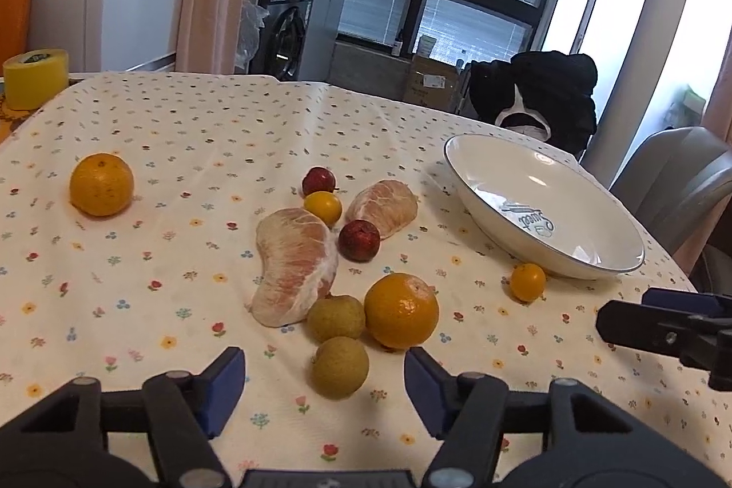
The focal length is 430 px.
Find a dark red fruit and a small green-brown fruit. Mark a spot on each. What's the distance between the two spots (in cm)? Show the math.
Dark red fruit: pixel (358, 242), depth: about 26.2 cm
Small green-brown fruit: pixel (340, 368), depth: about 18.0 cm
Difference across the image: about 5.8 cm
Depth difference = 26.2 - 18.0 = 8.2 cm
Total distance = sqrt(difference across the image^2 + depth difference^2) = sqrt(5.8^2 + 8.2^2) = 10.0 cm
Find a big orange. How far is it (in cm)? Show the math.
Position in the image: (401, 310)
Edges: (365, 315), (438, 308)
Apparent span = sqrt((438 - 365)^2 + (315 - 308)^2) = 73 px
Real span: about 3.7 cm
Depth = focal length * real span / apparent span = 430 * 3.7 / 73 = 21.8 cm
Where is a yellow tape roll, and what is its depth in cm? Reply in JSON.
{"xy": [35, 79], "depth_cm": 34.5}
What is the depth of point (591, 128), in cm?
109.3
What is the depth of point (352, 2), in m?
2.534
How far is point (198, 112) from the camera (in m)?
0.400
